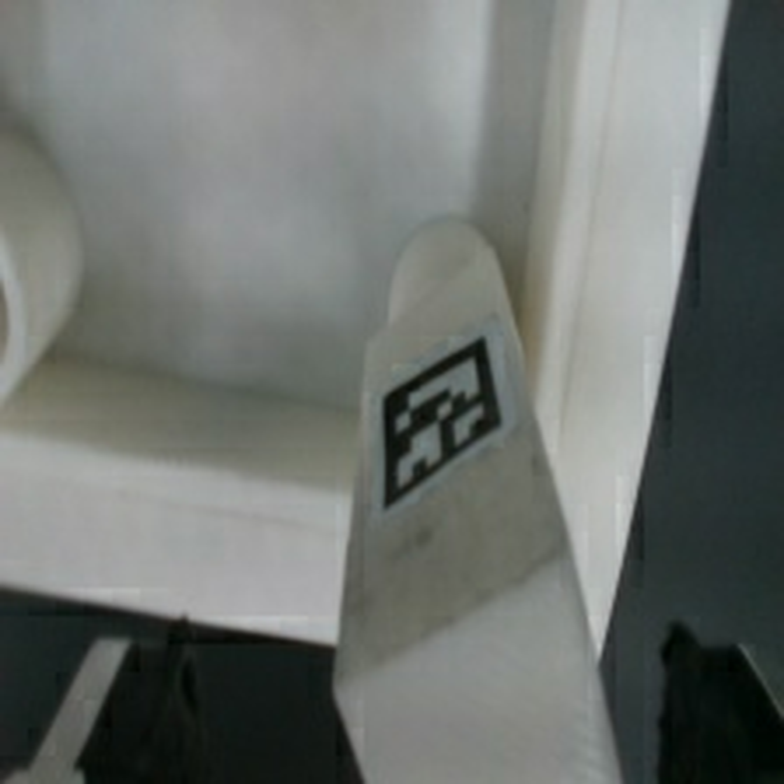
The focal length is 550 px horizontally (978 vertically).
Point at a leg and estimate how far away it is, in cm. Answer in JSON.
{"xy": [449, 526], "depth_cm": 7.9}
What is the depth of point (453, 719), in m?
0.072
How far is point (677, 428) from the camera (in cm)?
16.4
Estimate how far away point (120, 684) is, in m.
0.074
